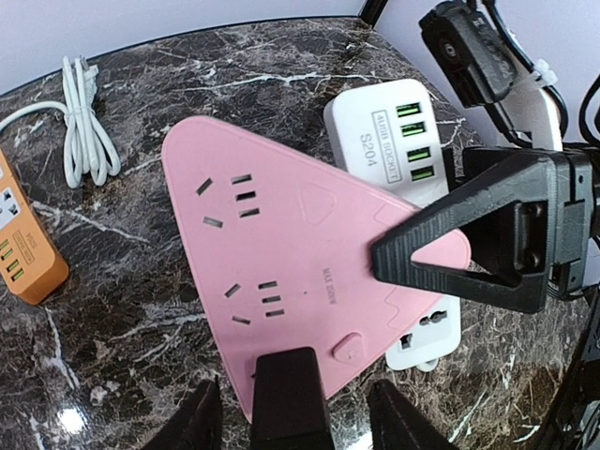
> Depth estimate for the black plug at (289,394), please. (Unit: cm) Return JSON.
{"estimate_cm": 10.4}
> How far from the camera would you say the pink socket strip at (281,248) is? (Unit: cm) Return JSON.
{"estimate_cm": 12.0}
> Less than 22 cm from the camera: is that where the spot at pixel (350,111) is? Return JSON.
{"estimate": true}
> If you stretched a string from the black plug at (289,394) straight to the pink socket strip at (281,248), how long would it be? (Unit: cm) Return JSON.
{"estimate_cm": 5.4}
> How far back is the spot at pixel (46,114) relative to the spot at pixel (236,314), as seen by the camera? (Unit: cm) Return JSON.
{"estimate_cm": 14.8}
> What's the depth of the spot at pixel (344,426) in this frame? (Unit: cm) Return JSON.
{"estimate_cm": 22.6}
> From where this photo was taken, how far away is the spot at pixel (44,291)? (Unit: cm) Return JSON.
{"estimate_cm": 19.8}
> In this picture, how far from the camera is the spot at pixel (36,138)? (Unit: cm) Return JSON.
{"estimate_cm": 25.9}
